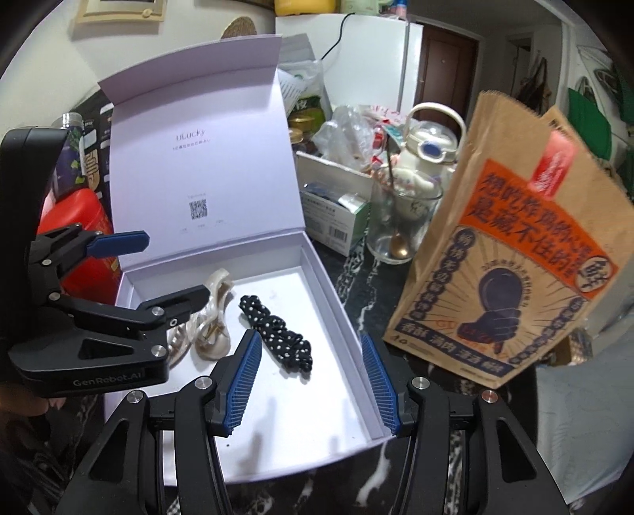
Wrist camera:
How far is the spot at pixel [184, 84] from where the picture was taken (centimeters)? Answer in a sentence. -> The depth of the spot at pixel [184, 84] is 20.3cm.
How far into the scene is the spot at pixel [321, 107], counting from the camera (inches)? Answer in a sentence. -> Relative to the camera, the spot at pixel [321, 107] sits at a depth of 16.4in.
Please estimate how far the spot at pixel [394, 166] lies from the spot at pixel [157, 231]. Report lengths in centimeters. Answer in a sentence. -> The 3D distance between the spot at pixel [394, 166] and the spot at pixel [157, 231] comes to 31.4cm.
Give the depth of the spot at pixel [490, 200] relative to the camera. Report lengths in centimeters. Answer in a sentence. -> The spot at pixel [490, 200] is at a depth of 10.7cm.
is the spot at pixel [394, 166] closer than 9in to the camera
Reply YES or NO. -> NO.
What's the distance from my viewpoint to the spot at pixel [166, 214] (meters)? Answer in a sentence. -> Seen from the camera, the spot at pixel [166, 214] lies at a depth of 0.225m.
